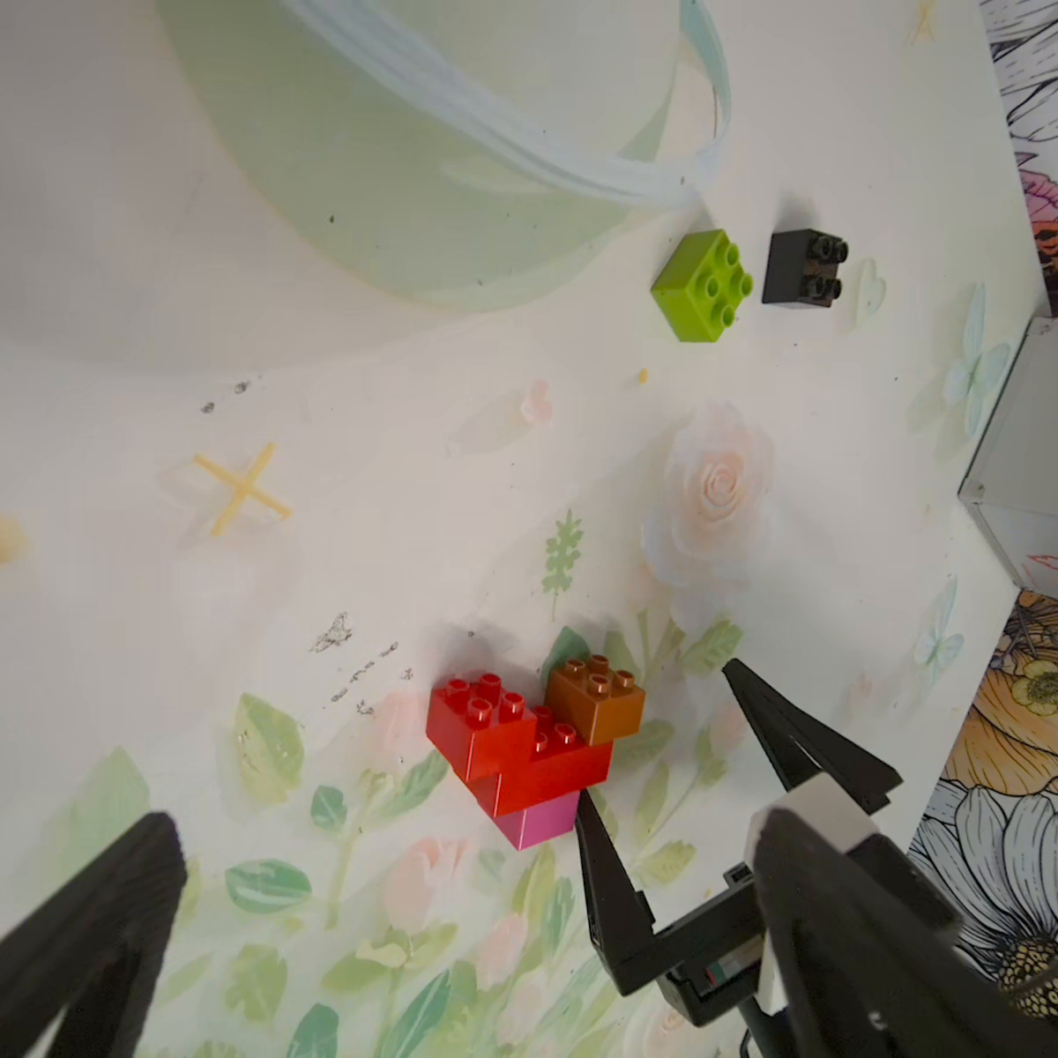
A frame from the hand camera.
After turning this image 90 degrees to the right, is the green brick at (x=701, y=288) in the bottom or top half? bottom
If you read the image row by row starting at the top edge, which of the green brick at (x=701, y=288) or the orange-brown brick at (x=595, y=699) comes up first? the green brick
Suppose a camera move to centre the green brick at (x=701, y=288) is too large. Which side of centre will the green brick at (x=701, y=288) end up on, left or right? left
